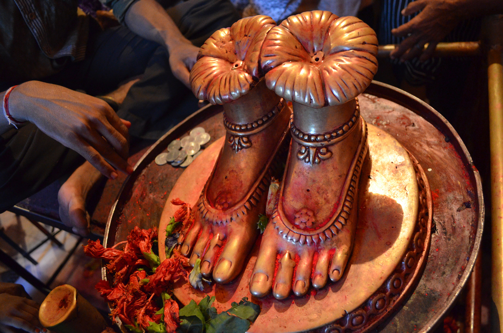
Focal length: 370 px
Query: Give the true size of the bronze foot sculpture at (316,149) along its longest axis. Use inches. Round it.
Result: close to 13 inches
